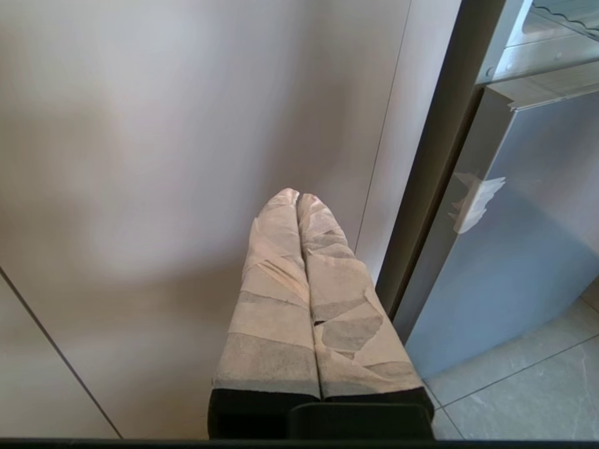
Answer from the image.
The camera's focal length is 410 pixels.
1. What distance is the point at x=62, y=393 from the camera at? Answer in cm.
~63.1 cm.
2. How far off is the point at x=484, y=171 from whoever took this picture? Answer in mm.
~531 mm.
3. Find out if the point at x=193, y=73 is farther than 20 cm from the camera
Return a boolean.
True
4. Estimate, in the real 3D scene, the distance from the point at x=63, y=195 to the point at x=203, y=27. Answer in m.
~0.217 m.
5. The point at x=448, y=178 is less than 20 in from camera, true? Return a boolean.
False
